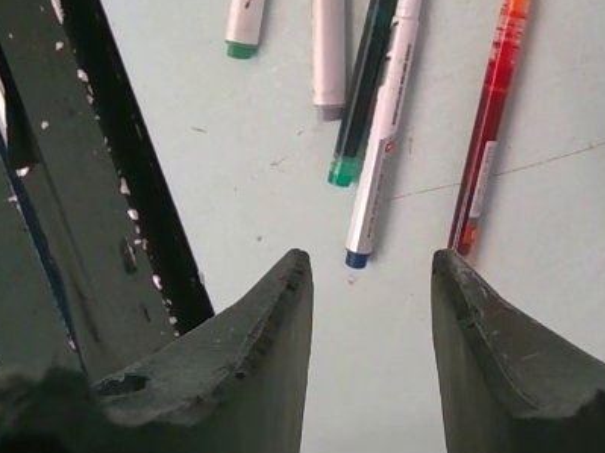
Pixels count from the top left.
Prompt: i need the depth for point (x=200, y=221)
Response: I'd estimate 30.1 centimetres.

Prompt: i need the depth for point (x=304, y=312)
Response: I'd estimate 14.1 centimetres.

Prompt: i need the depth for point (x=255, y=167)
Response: I'd estimate 28.2 centimetres.

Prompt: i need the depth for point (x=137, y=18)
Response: I'd estimate 28.8 centimetres.

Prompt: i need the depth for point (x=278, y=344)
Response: I'd estimate 10.7 centimetres.

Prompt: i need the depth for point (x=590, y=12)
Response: I'd estimate 21.3 centimetres.

